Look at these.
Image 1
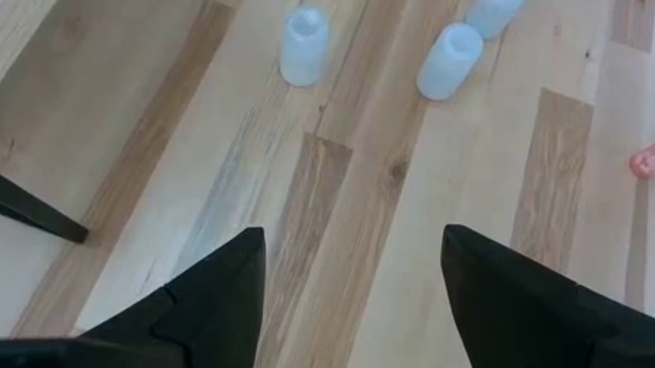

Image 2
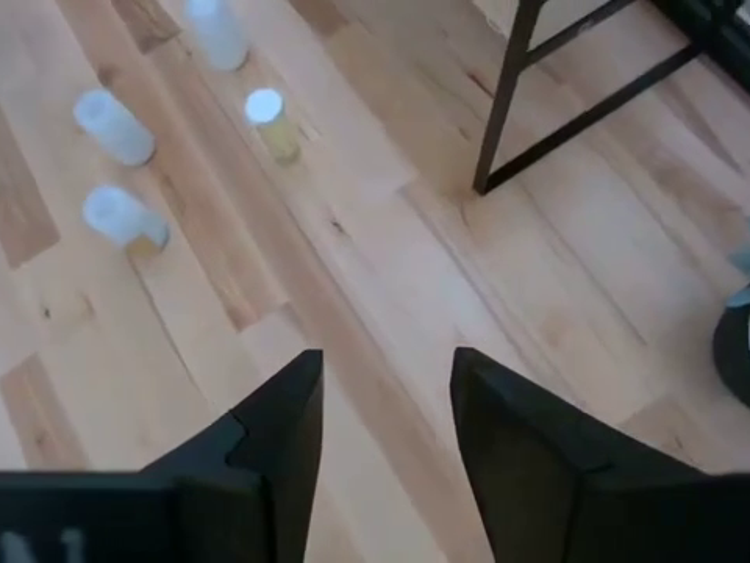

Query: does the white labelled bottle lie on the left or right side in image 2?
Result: left
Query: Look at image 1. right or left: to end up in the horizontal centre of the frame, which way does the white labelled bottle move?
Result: left
